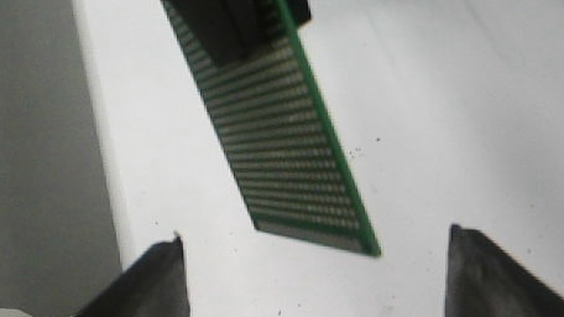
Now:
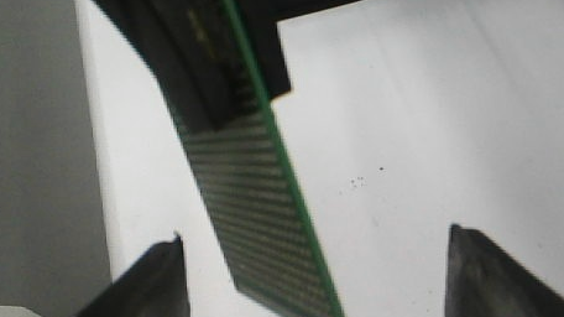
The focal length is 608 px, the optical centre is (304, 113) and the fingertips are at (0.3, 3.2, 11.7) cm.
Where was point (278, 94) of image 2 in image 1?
[301, 22]
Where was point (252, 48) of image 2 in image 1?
out of view
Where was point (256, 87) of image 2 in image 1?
[282, 11]
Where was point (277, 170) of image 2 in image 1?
[303, 90]
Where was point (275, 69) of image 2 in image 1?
out of view
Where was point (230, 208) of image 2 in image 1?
[252, 145]
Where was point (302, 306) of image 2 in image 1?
[327, 222]
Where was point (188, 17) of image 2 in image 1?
out of view
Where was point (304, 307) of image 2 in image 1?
[329, 222]
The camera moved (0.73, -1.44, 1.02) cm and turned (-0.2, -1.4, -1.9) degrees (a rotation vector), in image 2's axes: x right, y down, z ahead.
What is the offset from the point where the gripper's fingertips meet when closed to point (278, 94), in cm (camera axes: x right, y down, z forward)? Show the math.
Match in image 1: (301, 22)
Lens distortion: small
With the camera's turn undone = (301, 22) rotated by (0.2, 1.4, 1.9) degrees = (319, 20)
Shift in y = 20 - 94 = -74 px
Pixels from centre = 20 - 113 = -93 px
Depth = (focal length × move down - pixels from centre × move ahead) / shift = (608 × (-1.44) - (-93) × 1.02) / (-74) = (-875.52 - (-94.86)) / (-74) = -780.66 / (-74) = 10.5 cm
Right of the camera = (x - centre x) × depth / focal length = (278 - 304) × 10.5 / 608 = -0.4 cm
Down from the camera = (y - centre y) × depth / focal length = (94 - 113) × 10.5 / 608 = -0.3 cm
Offset = (right, down, depth) - fingertips = (-0.4, -0.3, 10.5) - (0.3, 3.2, 11.7) = (-0.7, -3.5, -1.2) cm
Between the fingers? no
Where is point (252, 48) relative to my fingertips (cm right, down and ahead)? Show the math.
Match in image 1: out of view, so can't triangulate
Estimated depth ≈ 10.7 cm
Right of the camera = (x - centre x) × depth / focal length = (252 - 304) × 10.7 / 608 = -0.9 cm
Down from the camera = (y - centre y) × depth / focal length = (48 - 113) × 10.7 / 608 = -1.1 cm
Offset = (right, down, depth) - fingertips = (-0.9, -1.1, 10.7) - (0.3, 3.2, 11.7) = (-1.2, -4.3, -1.0) cm
Between the fingers? no
